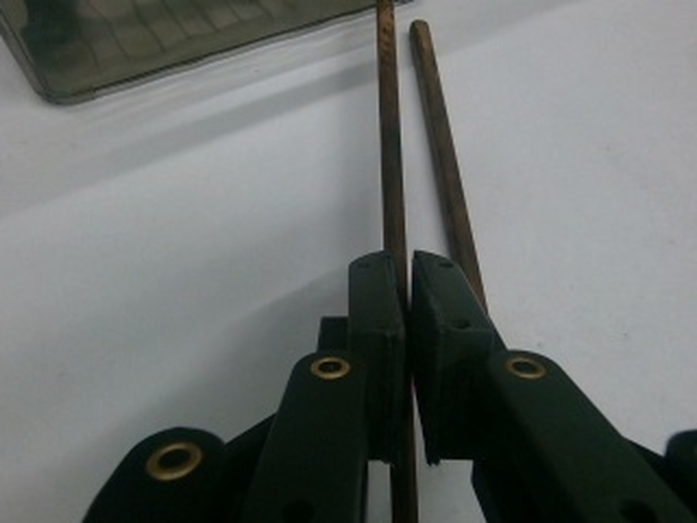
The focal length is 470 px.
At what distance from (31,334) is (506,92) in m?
0.169

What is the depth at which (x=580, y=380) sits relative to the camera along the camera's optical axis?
0.126m

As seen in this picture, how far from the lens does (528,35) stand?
0.634 feet

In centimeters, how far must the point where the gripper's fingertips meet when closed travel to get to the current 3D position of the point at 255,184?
5.8

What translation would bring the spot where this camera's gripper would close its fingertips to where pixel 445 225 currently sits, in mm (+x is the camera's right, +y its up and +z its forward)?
(18, 18, 31)

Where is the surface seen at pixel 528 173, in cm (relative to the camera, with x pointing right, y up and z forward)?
(6.1, 3.0, 15.8)

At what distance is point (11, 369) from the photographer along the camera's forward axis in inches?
4.33

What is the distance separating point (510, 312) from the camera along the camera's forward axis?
133mm

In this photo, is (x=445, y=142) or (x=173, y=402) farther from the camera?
(x=445, y=142)

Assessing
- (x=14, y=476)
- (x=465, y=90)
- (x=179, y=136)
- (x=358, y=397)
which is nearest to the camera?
(x=358, y=397)

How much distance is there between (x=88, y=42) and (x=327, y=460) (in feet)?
0.444

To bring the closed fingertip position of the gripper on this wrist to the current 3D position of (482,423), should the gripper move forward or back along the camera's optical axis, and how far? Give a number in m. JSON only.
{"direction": "back", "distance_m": 0.042}

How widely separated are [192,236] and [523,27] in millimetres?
161

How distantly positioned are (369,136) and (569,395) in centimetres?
11.3

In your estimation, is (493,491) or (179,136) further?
(179,136)

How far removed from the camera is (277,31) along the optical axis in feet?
0.550

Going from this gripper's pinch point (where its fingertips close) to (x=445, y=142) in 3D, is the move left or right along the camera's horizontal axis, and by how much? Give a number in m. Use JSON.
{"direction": "right", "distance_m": 0.021}

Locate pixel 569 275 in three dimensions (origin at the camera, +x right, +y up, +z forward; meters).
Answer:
(0.067, -0.004, 0.141)

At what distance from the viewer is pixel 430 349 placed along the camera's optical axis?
8.0 cm

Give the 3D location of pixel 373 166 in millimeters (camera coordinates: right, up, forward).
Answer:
(8, 30, 151)

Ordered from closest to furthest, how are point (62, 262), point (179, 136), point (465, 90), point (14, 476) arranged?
1. point (14, 476)
2. point (62, 262)
3. point (179, 136)
4. point (465, 90)

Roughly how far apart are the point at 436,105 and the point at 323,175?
5.1 cm

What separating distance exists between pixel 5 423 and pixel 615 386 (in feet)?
0.492

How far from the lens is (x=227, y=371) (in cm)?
11.6

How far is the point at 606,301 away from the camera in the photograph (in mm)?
138

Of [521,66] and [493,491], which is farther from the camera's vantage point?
[521,66]

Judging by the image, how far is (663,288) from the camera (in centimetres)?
14.3
